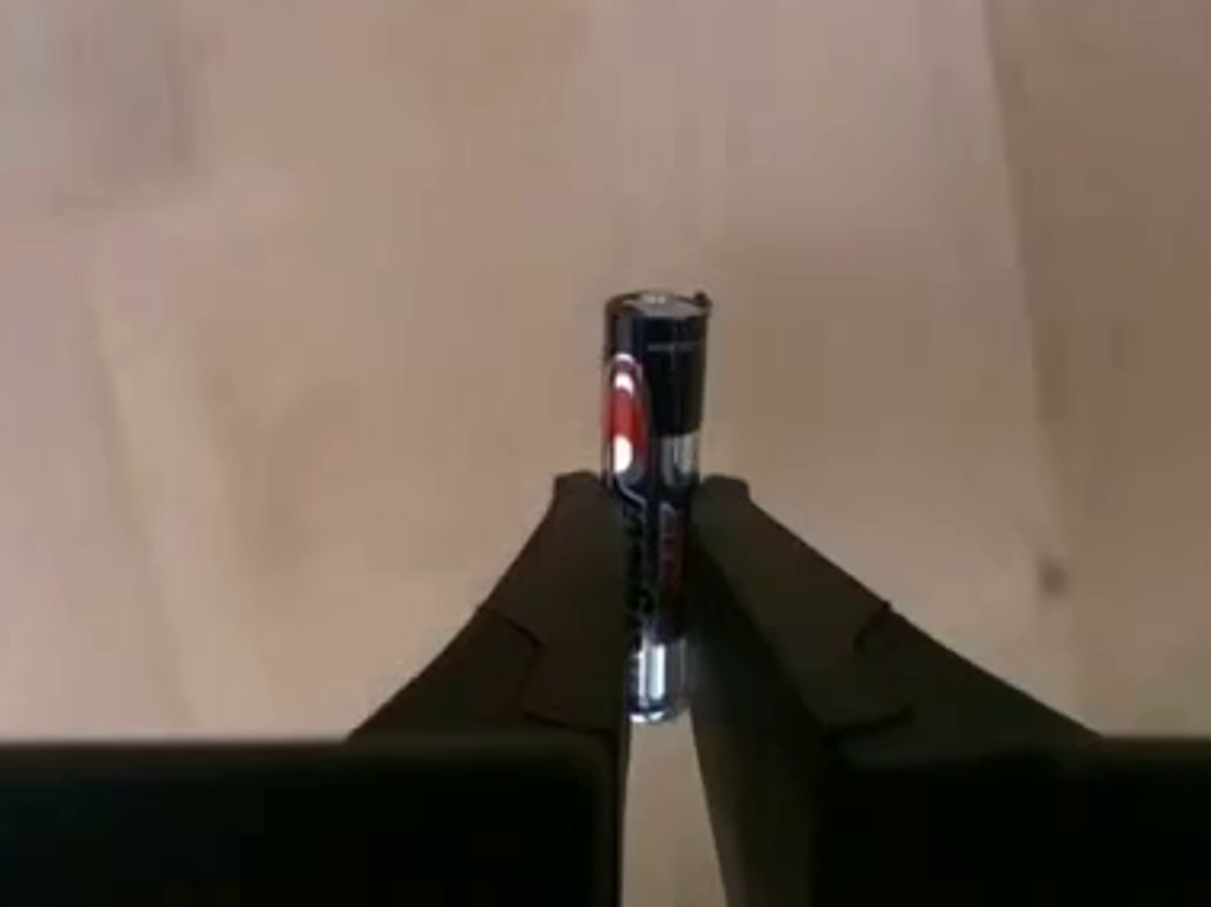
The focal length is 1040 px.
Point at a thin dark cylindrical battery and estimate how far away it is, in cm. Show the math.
Location: (656, 477)
Endpoints: (656, 292), (656, 720)
Size in the image = 720 − 292 = 428 px
Physical size ≈ 4.2 cm
Depth = focal length × physical size ÷ size in the image = 1040 × 4.2 ÷ 428 = 10.2 cm
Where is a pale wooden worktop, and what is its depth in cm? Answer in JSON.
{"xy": [126, 237], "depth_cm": 15.1}
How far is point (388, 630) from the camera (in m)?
0.151
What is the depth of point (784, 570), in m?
0.081
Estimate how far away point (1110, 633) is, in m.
0.119
